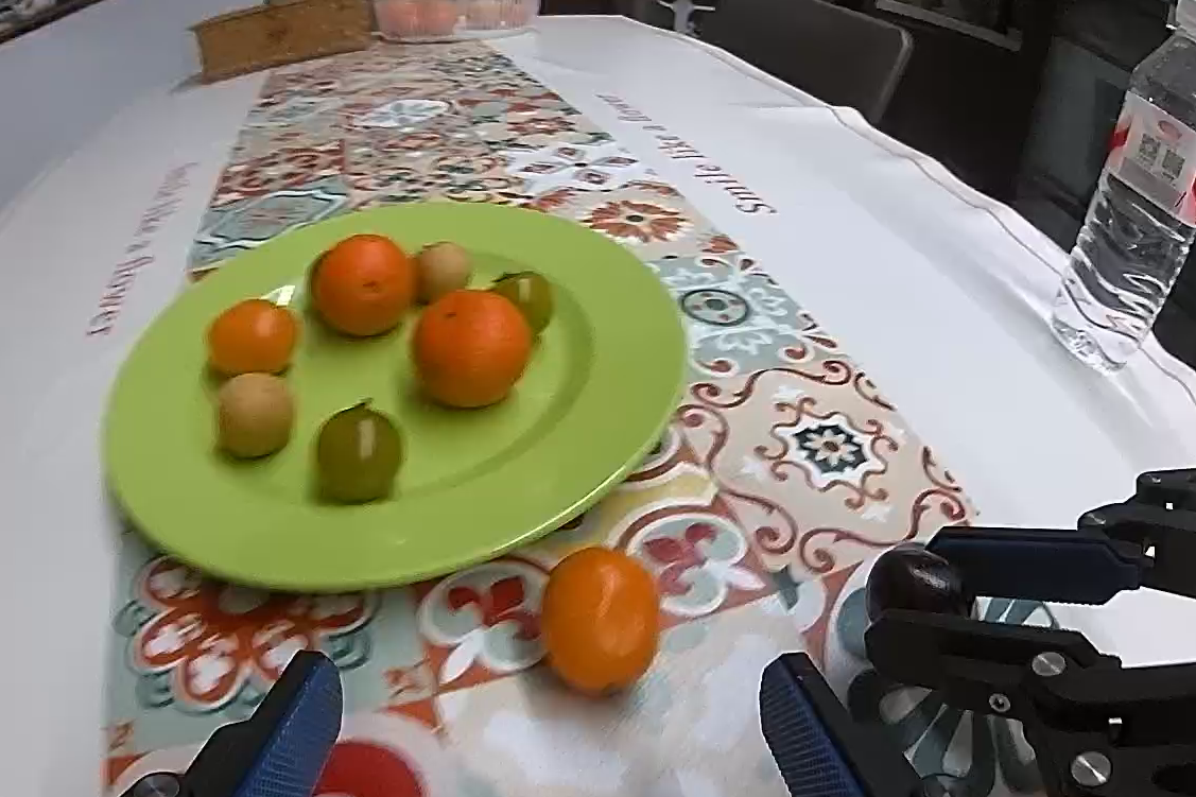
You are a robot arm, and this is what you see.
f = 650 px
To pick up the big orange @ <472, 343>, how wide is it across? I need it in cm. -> The real width of the big orange @ <472, 343> is roughly 3.9 centimeters.
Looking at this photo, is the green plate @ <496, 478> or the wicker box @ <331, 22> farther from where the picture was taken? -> Comparing the green plate @ <496, 478> with the wicker box @ <331, 22>, the object at greater depth is the wicker box.
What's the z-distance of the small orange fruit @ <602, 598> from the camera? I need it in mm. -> The range from the camera to the small orange fruit @ <602, 598> is 148 millimeters.
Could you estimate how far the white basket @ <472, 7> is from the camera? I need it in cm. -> The estimated depth of the white basket @ <472, 7> from the camera is 71.8 centimeters.
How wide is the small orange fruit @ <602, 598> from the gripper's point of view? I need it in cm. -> Side to side, the width of the small orange fruit @ <602, 598> is about 2.7 centimeters.
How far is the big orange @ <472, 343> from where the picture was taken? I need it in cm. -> From where the picture was taken, the big orange @ <472, 343> is about 20.2 centimeters away.
